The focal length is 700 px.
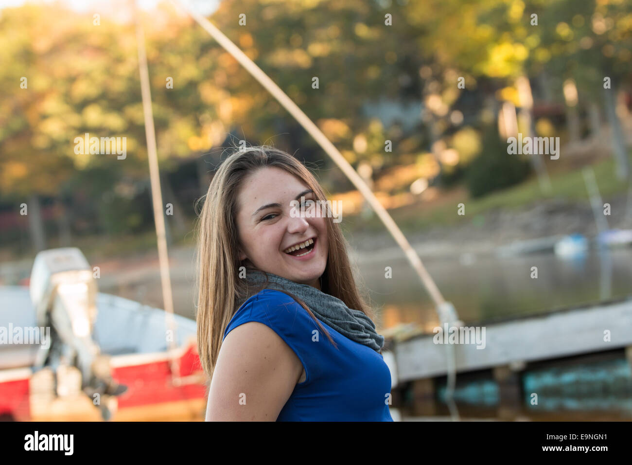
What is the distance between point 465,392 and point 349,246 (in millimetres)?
7624

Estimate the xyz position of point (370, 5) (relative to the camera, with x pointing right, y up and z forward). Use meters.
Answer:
(2.55, 10.60, 32.81)

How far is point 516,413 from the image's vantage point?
338 inches

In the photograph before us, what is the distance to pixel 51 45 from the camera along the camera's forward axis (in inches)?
1361

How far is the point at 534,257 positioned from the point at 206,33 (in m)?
18.6

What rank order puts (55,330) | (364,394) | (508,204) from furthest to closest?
(508,204), (55,330), (364,394)

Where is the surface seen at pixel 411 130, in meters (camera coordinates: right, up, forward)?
(5.05, 5.39, 37.22)

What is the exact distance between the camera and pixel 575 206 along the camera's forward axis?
2670cm

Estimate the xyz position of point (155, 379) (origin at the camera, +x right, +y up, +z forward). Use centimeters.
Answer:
(-200, -182, 875)

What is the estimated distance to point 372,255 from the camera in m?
30.8

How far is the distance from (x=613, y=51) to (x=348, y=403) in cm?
2735

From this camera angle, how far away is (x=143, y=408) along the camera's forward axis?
885 centimetres

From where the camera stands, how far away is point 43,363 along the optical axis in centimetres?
817

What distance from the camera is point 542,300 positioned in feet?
49.4

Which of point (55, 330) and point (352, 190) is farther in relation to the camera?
point (352, 190)

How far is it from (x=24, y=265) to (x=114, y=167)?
661cm

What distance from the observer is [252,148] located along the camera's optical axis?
1791mm

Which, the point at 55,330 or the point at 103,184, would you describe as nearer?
the point at 55,330

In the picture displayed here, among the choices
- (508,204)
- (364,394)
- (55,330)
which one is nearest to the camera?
(364,394)

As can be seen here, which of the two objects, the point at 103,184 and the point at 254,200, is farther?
the point at 103,184

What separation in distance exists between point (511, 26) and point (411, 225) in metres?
9.14

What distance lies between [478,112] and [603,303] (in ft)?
98.7

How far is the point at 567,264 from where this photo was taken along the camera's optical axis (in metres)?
20.8
